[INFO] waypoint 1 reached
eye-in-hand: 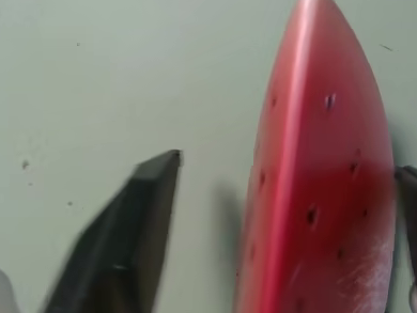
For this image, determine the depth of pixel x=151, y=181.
Around 4.2 inches.
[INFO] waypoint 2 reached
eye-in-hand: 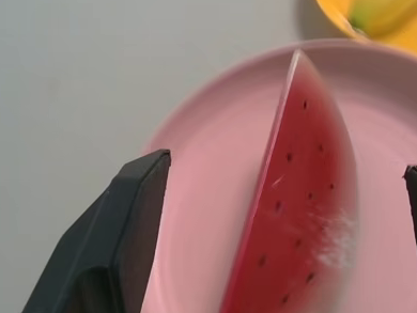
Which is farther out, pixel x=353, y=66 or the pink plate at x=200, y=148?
The pink plate at x=200, y=148.
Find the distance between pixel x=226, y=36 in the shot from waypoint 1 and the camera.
Around 5.9 inches.
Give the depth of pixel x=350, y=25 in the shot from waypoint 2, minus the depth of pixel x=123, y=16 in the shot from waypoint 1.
3.0 inches.
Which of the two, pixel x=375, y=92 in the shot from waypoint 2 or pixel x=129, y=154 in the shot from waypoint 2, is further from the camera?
Pixel x=129, y=154 in the shot from waypoint 2.
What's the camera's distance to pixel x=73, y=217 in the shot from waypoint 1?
Around 6.6 inches.
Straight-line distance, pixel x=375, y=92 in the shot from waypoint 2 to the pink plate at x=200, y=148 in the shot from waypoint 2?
Around 4.2 inches.
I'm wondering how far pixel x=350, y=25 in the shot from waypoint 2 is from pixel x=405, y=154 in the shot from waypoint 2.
Around 3.3 inches.
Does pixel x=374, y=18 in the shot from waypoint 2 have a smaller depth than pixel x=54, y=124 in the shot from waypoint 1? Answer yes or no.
No.
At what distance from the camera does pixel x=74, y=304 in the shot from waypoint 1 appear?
Around 2.9 inches.
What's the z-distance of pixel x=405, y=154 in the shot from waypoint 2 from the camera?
Around 8.2 inches.
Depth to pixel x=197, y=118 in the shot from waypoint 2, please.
Around 10.2 inches.
